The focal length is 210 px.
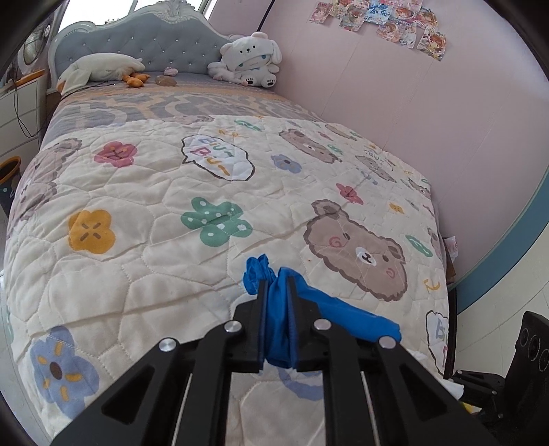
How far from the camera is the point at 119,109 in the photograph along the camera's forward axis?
468 mm

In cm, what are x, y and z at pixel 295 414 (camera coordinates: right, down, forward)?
(1.8, 15.4, 13.1)

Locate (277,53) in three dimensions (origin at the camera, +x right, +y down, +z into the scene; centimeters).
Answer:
(2.6, -166.9, 141.8)

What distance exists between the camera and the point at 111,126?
329mm

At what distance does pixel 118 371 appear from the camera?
0.099 m

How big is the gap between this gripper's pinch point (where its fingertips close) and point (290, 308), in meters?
0.037

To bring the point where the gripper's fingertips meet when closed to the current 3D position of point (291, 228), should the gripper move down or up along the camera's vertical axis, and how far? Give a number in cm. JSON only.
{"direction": "up", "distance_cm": 4.3}

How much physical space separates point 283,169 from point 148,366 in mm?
445

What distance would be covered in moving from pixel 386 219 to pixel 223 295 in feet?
1.535

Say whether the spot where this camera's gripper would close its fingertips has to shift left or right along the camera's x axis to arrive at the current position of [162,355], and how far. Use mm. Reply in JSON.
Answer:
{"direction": "left", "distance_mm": 39}

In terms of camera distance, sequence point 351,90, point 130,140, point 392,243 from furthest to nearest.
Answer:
point 351,90, point 392,243, point 130,140

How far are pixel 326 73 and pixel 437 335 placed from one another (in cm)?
193.9

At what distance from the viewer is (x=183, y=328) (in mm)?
153

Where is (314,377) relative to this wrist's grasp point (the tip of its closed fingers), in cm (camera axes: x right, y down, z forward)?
(3.8, 10.2, 3.4)

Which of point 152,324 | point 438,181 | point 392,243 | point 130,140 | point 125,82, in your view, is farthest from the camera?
point 438,181

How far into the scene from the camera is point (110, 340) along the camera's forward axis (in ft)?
0.369

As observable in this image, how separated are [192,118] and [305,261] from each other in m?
0.512

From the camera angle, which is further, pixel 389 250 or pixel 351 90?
pixel 351 90

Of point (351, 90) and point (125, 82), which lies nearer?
point (125, 82)

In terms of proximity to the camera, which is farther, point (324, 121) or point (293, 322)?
point (324, 121)

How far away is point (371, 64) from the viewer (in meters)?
1.126

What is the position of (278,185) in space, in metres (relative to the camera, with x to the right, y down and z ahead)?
(0.007, -0.091, 0.394)

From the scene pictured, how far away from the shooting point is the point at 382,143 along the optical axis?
1.375 m

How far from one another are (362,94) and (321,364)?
71.66 inches

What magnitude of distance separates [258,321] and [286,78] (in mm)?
2187

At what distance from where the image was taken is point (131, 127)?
0.351 meters

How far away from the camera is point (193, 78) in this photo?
48.33 inches
